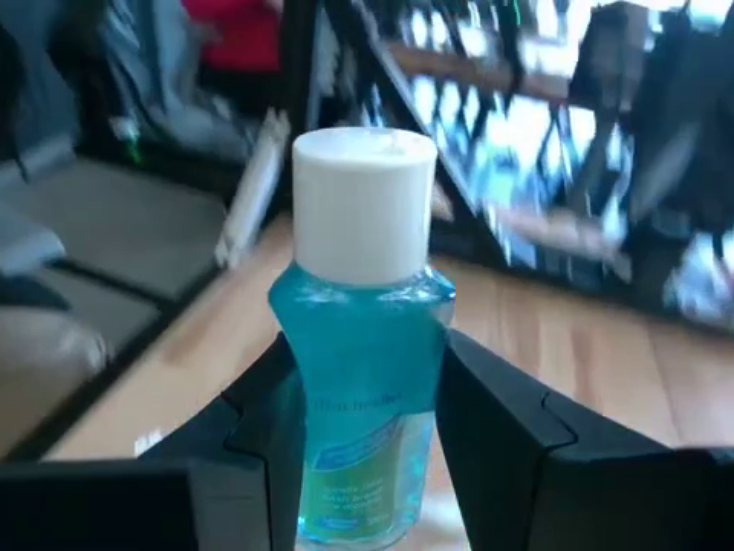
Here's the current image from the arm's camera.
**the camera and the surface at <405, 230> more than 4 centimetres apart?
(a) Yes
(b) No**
(a)

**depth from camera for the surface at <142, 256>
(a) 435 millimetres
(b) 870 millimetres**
(a)

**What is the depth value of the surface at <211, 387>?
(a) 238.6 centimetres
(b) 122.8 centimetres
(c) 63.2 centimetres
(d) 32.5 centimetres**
(d)

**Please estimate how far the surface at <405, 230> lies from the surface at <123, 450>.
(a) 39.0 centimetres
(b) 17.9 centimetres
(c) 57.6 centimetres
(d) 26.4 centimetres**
(d)

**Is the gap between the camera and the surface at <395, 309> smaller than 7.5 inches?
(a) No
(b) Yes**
(b)

